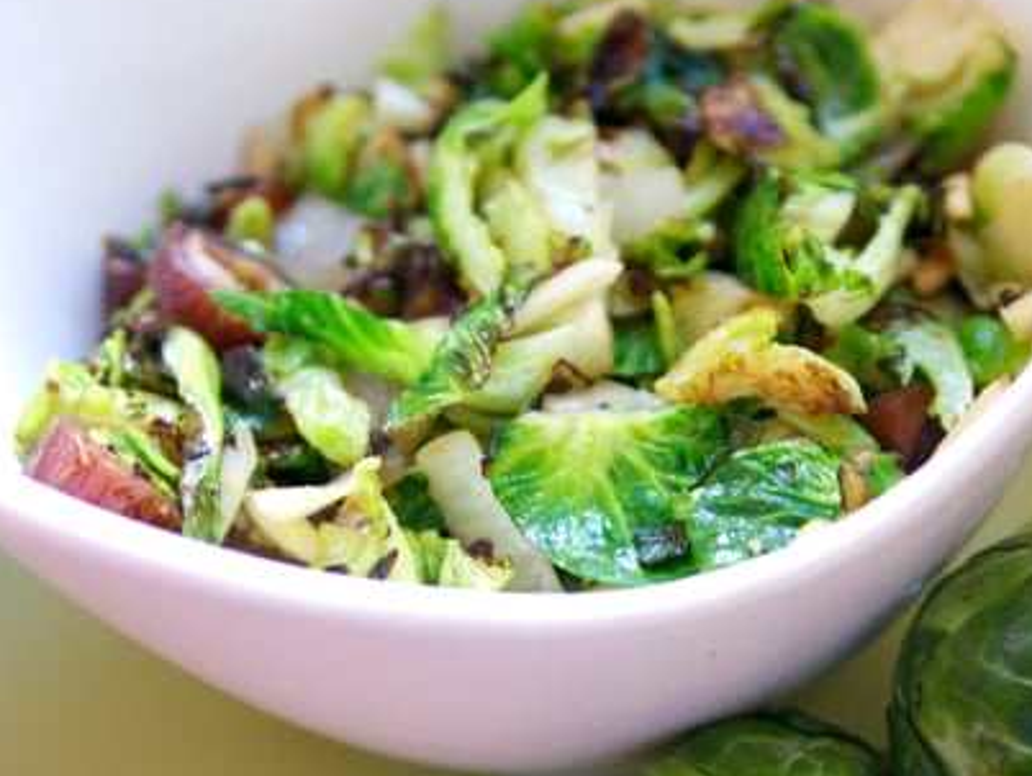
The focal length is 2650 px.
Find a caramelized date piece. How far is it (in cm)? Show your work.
Location: (96, 476)
Edge pixels: (39, 440), (180, 525)
Size in pixels = sqrt((180 - 39)^2 + (525 - 440)^2) = 165 px
Real size ≈ 1.8 cm
Distance = focal length * real size / size in pixels = 2650 * 1.8 / 165 = 28.9 cm
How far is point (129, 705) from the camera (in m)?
0.303
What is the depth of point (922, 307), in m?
0.310
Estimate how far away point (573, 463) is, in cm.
28.4
